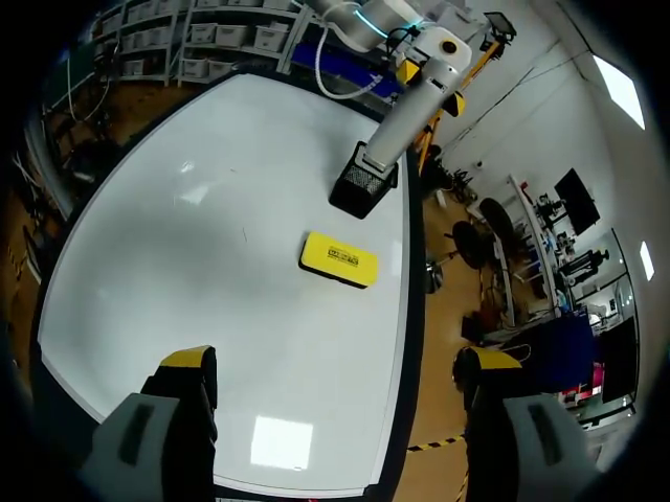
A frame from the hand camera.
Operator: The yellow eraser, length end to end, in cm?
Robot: 10.8 cm
